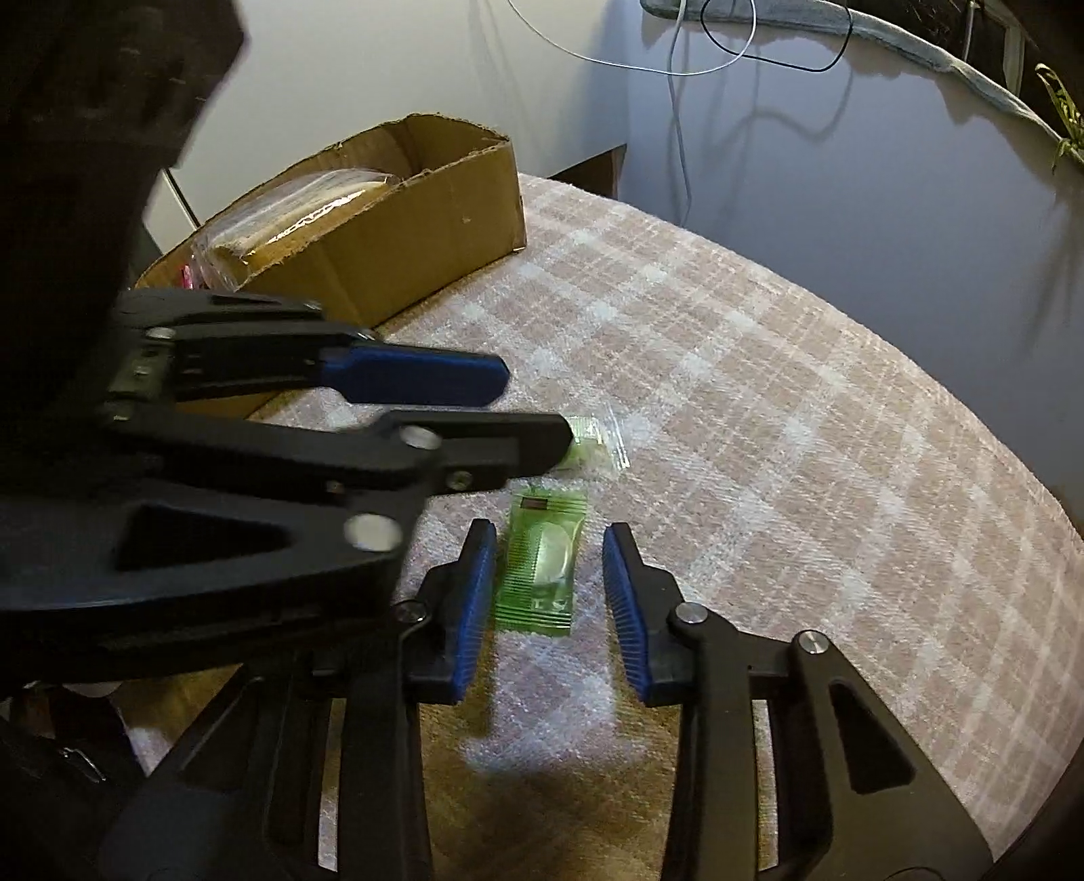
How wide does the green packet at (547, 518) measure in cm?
2.1 cm
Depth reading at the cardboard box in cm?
17.3 cm
